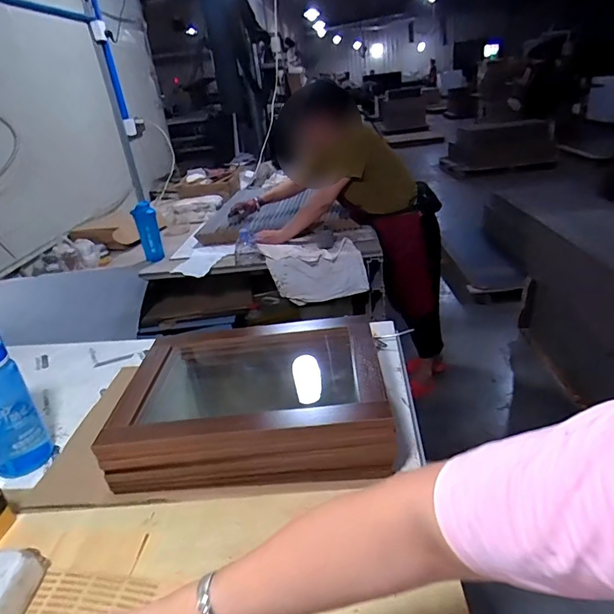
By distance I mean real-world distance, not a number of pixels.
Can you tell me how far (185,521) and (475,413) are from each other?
1841 millimetres

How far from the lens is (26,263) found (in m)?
1.866

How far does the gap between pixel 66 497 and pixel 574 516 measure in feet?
2.826

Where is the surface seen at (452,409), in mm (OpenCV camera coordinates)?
(723, 510, 2275)

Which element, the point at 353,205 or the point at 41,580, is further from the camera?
the point at 353,205

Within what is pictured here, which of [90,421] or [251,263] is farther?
[251,263]

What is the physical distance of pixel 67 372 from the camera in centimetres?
120.2

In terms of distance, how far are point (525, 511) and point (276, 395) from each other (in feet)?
2.611

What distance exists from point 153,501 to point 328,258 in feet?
3.774

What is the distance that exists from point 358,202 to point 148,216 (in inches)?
34.35

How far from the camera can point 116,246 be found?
211.9 centimetres

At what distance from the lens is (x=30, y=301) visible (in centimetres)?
148.1

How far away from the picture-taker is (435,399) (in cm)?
230.1

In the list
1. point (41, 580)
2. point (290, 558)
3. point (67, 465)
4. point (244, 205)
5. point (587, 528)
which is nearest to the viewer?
point (587, 528)

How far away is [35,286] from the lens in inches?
58.48

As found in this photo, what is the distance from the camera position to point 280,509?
71.7cm

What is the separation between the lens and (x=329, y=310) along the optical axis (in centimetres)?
219.8

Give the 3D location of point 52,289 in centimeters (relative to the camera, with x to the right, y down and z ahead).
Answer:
(-85.4, -5.8, 153.2)

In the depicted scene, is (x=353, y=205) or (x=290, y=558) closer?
(x=290, y=558)

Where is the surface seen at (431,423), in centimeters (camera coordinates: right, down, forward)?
(64.5, 60.3, 236.1)

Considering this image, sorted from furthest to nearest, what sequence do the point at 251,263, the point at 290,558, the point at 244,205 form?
the point at 244,205
the point at 251,263
the point at 290,558

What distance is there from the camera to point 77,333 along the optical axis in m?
1.640

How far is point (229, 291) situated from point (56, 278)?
80.9 cm
